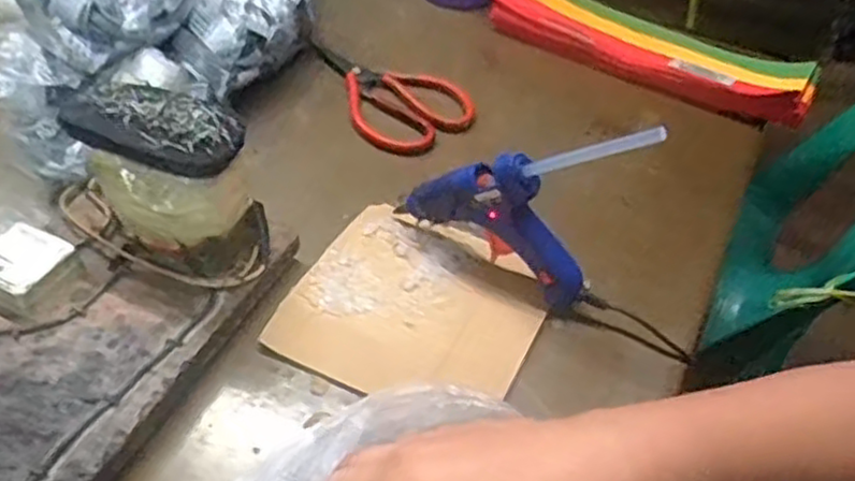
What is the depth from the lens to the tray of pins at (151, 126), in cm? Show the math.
Edges: (62, 100), (238, 155)
True size across the line of sight ≈ 10.4 cm
Size in pixels = √((238 − 62)² + (155 − 100)²) = 184 px
Focal length ≈ 730 px
Distance from the camera = focal length × true size ÷ size in pixels = 730 × 10.4 ÷ 184 = 41.3 cm
